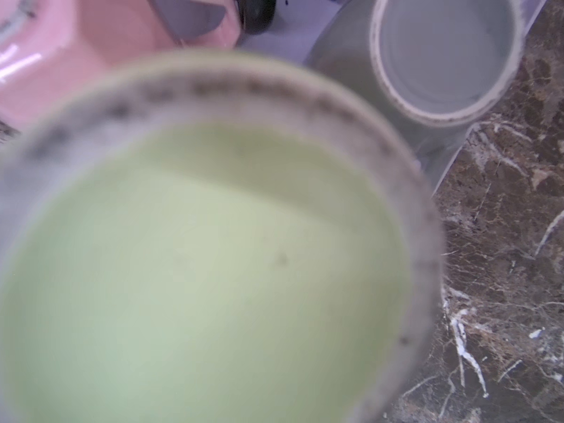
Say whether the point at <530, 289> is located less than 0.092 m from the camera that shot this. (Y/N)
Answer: N.
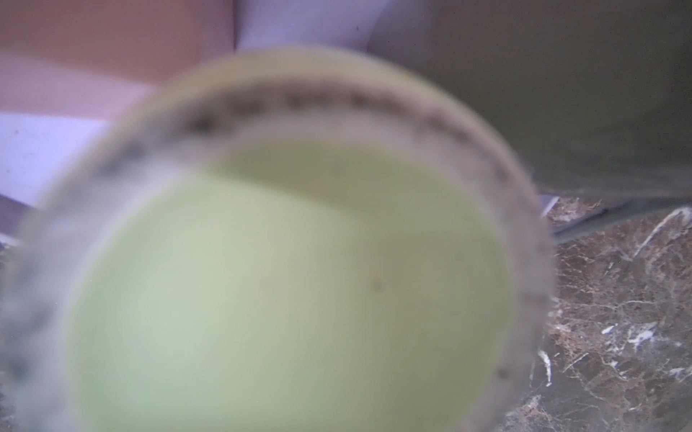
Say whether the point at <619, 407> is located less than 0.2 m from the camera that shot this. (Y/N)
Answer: N.
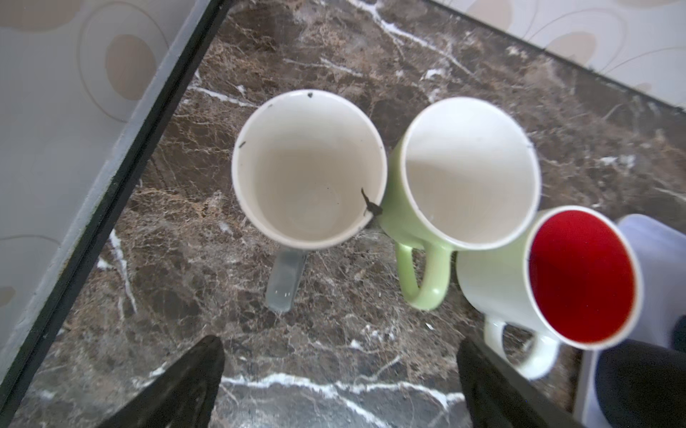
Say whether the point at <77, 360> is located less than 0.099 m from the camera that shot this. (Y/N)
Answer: N.
